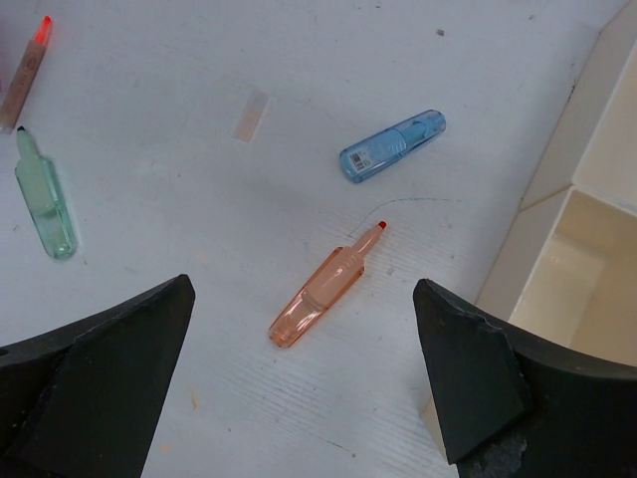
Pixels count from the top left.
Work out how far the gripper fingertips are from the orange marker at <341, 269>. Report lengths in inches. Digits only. 5.1
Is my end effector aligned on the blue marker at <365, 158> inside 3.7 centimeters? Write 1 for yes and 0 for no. 0
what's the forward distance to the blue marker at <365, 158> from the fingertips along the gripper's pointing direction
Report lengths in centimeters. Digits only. 14.9
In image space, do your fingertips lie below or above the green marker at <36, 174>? below
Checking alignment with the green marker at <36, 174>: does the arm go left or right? left
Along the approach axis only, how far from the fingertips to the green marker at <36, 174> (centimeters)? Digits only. 15.2
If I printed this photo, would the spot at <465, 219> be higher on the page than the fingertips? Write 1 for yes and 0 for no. 1
